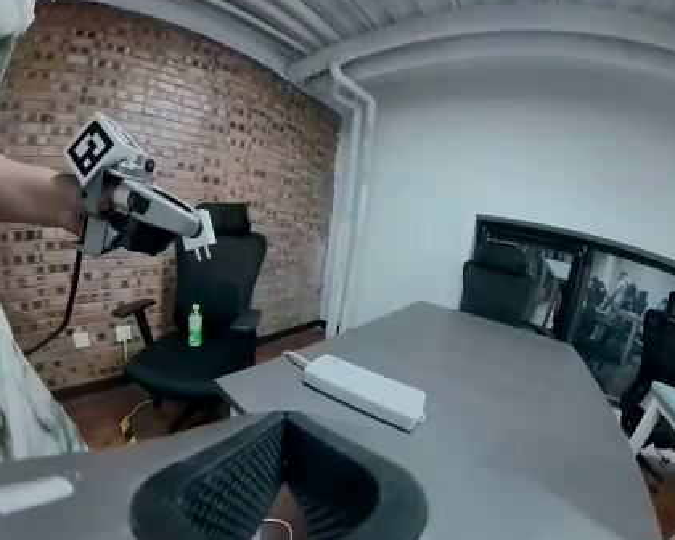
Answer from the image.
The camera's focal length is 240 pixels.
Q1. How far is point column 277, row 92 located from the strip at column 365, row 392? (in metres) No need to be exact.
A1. 2.11

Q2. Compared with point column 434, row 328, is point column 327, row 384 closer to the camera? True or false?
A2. True.

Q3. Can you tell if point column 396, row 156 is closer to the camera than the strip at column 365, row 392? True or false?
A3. False.

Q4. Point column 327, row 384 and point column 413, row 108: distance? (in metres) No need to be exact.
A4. 2.29

